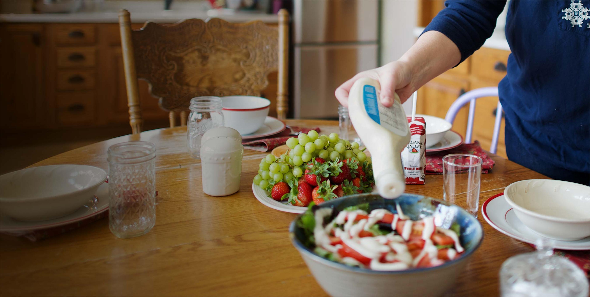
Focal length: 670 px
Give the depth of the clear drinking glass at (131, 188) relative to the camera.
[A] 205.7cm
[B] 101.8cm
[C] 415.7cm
B
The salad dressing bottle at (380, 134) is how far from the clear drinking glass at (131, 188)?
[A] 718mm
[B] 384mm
B
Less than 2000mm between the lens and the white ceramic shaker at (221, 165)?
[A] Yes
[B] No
A
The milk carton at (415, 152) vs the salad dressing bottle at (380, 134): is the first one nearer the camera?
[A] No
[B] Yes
A
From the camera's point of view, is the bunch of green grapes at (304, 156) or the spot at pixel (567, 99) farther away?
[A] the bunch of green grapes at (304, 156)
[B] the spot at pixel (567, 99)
B
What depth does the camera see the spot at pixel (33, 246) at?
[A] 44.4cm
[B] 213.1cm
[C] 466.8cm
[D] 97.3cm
D
